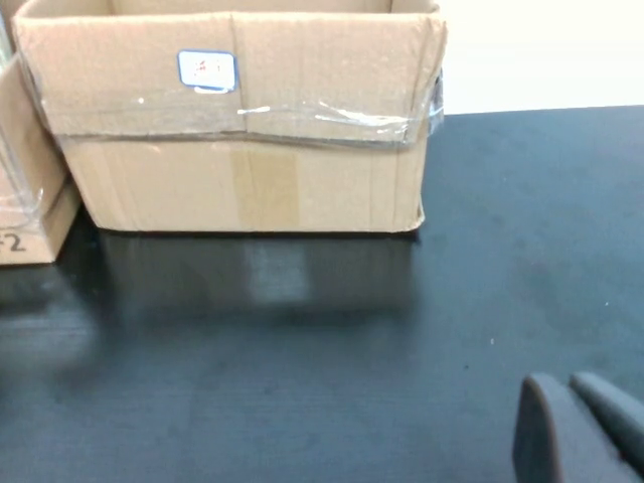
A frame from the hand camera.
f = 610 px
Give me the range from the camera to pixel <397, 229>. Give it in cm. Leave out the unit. 52.8
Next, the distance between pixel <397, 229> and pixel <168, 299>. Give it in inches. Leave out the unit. 7.9
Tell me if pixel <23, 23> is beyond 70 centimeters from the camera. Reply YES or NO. NO
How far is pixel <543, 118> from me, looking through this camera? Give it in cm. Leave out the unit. 66.6
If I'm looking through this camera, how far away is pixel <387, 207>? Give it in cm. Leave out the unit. 51.0
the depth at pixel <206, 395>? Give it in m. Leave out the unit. 0.413
